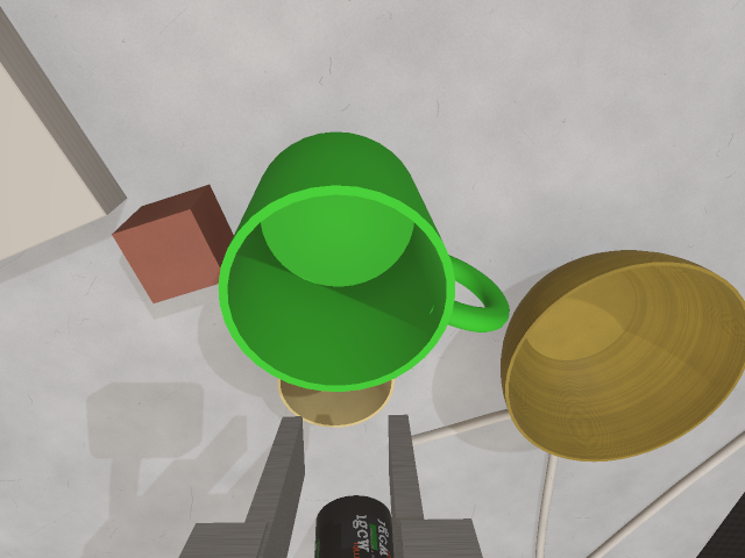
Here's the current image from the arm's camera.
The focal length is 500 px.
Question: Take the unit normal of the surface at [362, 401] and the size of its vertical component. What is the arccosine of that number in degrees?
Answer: roughly 86°

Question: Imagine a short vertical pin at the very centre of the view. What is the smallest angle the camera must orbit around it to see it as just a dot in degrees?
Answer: roughly 28°

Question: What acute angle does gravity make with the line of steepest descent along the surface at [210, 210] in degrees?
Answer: roughly 0°

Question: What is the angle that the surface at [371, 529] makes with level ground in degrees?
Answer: roughly 90°

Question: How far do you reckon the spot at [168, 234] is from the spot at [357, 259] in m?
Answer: roughly 0.090 m

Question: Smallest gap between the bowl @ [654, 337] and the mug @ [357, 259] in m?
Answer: roughly 0.011 m

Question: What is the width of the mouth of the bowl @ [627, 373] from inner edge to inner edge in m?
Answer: roughly 0.110 m

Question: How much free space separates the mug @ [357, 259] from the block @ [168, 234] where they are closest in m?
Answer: roughly 0.012 m

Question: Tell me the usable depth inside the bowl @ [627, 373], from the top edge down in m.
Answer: roughly 0.051 m

